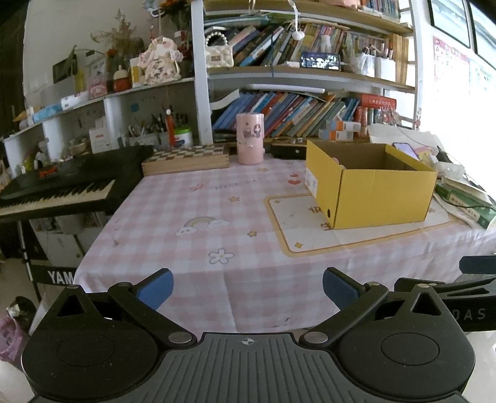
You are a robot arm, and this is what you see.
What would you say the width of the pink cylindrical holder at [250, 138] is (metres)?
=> That'd be about 0.084 m.
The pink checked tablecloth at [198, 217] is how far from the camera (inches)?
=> Its depth is about 18.4 in.
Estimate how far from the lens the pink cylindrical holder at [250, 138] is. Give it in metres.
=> Close to 0.691 m.
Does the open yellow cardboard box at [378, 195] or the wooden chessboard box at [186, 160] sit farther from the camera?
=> The wooden chessboard box is the farther one.
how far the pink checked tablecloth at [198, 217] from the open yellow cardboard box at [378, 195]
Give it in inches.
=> Roughly 13.8 in in a straight line.
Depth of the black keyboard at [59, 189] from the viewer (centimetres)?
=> The black keyboard at [59, 189] sits about 63.5 cm away.
